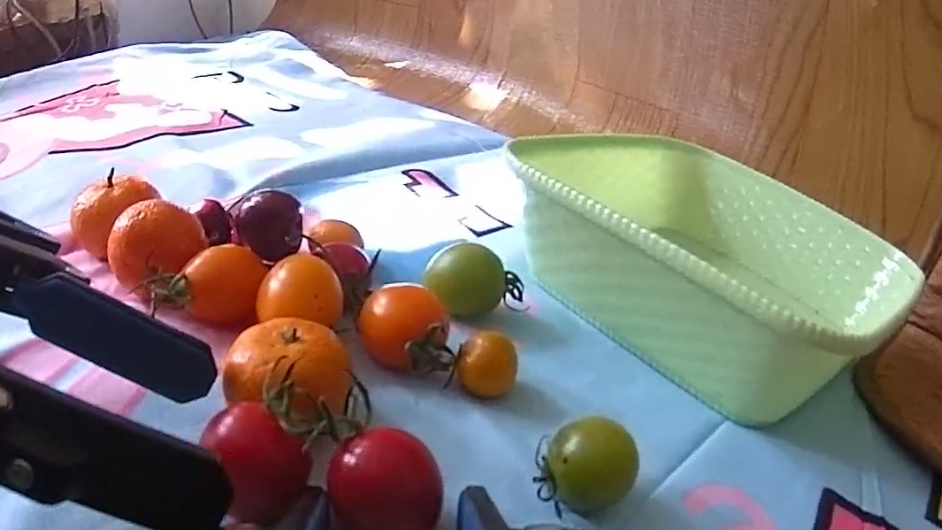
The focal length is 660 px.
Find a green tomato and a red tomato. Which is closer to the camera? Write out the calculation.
Green tomato: pixel (589, 464), depth: about 16.5 cm
Red tomato: pixel (383, 475), depth: about 14.1 cm
Compare the depths: 14.1 < 16.5
Closer: red tomato
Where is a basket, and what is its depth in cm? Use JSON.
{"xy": [707, 224], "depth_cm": 34.1}
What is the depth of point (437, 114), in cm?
47.7
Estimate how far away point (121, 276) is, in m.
0.236
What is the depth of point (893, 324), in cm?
18.6
